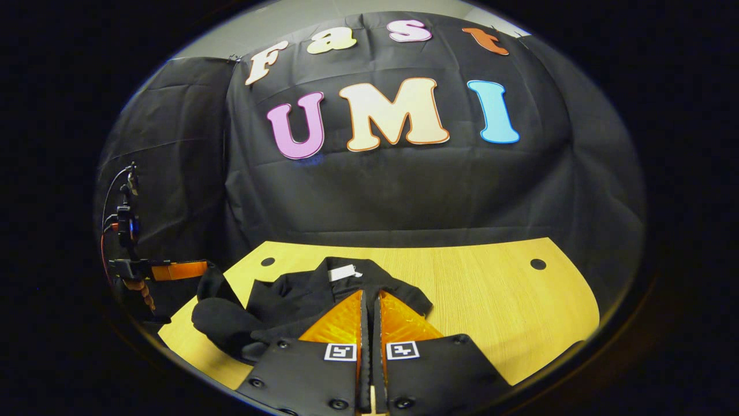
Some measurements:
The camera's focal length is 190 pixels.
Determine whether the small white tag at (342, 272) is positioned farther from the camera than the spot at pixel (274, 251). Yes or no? No
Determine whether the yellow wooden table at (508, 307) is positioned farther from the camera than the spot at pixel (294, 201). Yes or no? No
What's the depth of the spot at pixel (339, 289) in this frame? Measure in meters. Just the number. 0.419
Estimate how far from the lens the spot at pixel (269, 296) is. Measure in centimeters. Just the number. 37.9
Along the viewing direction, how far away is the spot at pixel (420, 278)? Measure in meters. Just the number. 0.428
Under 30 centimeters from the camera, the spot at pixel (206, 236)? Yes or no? No
